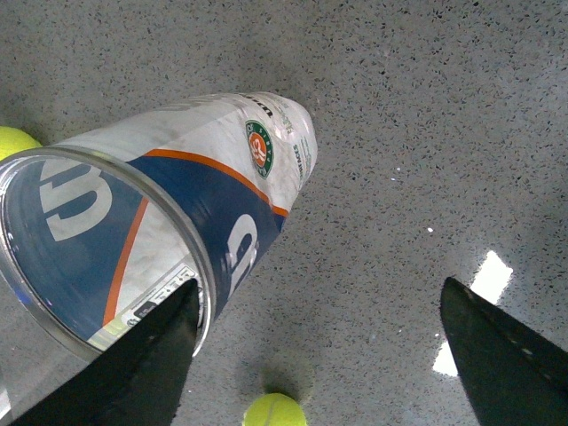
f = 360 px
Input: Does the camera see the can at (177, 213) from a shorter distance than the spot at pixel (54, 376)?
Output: yep
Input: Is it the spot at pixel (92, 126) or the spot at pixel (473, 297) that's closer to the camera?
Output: the spot at pixel (473, 297)
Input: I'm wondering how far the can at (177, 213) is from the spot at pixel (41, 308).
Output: ~72 mm
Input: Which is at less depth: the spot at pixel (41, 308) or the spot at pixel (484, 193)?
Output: the spot at pixel (41, 308)
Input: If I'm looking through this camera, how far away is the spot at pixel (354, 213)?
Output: ~296 mm
